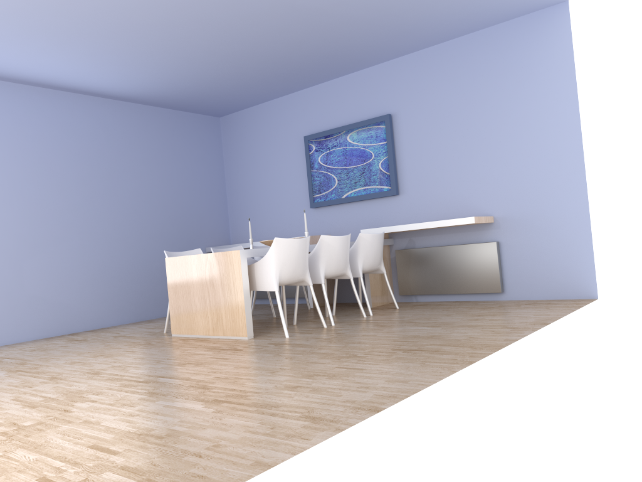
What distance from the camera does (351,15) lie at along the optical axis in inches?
193

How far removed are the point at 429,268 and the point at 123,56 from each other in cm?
374

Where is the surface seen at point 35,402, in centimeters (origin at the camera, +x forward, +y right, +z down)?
(289, -149, 84)

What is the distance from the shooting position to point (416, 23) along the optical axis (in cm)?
522

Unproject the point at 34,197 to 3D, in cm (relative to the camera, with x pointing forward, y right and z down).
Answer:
(590, -304, -46)

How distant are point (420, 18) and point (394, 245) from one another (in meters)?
2.39

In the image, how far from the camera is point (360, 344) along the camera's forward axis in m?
3.76

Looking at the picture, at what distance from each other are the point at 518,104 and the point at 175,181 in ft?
14.2

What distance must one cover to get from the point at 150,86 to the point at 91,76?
0.69 meters

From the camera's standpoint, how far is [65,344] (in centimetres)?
515

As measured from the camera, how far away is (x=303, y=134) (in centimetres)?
704

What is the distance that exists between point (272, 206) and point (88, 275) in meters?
2.44

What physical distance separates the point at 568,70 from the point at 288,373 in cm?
387

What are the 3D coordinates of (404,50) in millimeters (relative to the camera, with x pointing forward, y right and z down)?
(5924, 885, -2028)

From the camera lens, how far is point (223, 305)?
461 cm

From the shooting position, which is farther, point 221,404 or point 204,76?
point 204,76

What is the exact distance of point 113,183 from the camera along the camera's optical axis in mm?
6618

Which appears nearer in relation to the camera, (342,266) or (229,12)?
(229,12)

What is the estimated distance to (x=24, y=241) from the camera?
19.0ft

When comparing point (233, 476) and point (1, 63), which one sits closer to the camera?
point (233, 476)

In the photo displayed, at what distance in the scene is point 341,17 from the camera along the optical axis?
4.94 m

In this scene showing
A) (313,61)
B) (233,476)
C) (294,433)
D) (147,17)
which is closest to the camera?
(233,476)

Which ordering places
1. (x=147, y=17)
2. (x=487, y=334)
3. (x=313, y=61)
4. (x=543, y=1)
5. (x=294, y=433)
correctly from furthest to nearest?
1. (x=313, y=61)
2. (x=543, y=1)
3. (x=147, y=17)
4. (x=487, y=334)
5. (x=294, y=433)
